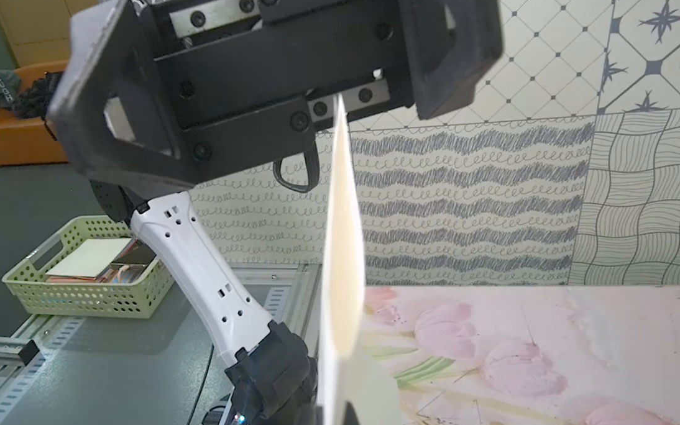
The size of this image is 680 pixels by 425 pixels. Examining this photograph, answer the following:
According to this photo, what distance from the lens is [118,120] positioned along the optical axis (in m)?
0.136

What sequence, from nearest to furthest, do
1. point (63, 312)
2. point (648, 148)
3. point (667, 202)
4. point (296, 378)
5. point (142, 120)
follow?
point (142, 120)
point (296, 378)
point (648, 148)
point (667, 202)
point (63, 312)

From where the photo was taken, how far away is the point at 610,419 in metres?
0.521

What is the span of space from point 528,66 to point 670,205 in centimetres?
31.5

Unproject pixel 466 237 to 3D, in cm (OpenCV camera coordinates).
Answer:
(21.9, 3.7, 74.5)

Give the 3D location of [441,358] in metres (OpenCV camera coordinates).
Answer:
(0.144, 0.193, 0.616)

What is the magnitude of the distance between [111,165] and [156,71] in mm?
62

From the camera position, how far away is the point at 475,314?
67.7 cm

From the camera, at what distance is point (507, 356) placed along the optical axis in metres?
0.606

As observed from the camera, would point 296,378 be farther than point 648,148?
No

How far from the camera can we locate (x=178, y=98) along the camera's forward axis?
15.2cm

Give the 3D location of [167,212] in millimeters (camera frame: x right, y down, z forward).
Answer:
(-198, -2, 471)

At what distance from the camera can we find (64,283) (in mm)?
751

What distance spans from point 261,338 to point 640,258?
636 millimetres

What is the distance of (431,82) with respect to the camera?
13.4 centimetres

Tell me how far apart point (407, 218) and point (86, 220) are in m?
0.718

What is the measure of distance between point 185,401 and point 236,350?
8.01 inches

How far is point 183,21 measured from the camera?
0.153m

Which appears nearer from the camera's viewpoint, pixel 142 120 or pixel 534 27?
pixel 142 120

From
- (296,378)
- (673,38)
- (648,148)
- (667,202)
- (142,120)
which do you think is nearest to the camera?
(142,120)

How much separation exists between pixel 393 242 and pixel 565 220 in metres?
0.283

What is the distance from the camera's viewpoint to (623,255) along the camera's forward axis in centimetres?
72.2

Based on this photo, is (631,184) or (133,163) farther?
(631,184)
